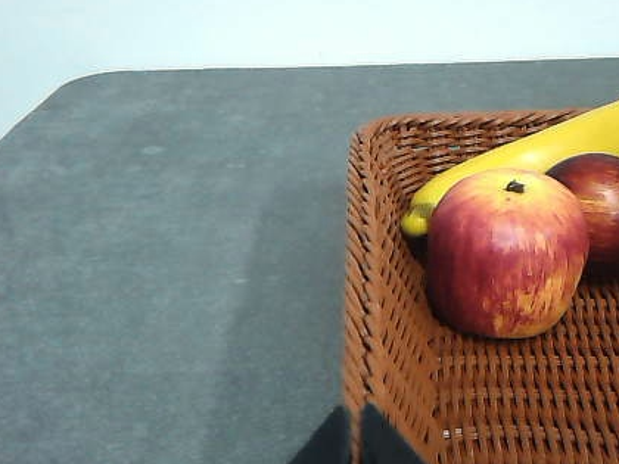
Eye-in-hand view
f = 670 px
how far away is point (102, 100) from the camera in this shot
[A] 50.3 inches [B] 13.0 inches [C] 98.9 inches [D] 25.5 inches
D
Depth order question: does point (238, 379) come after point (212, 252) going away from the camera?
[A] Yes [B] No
B
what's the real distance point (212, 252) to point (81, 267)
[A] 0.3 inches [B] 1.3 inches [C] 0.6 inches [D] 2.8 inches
D
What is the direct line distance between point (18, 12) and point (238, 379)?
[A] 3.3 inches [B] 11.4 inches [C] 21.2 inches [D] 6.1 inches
C
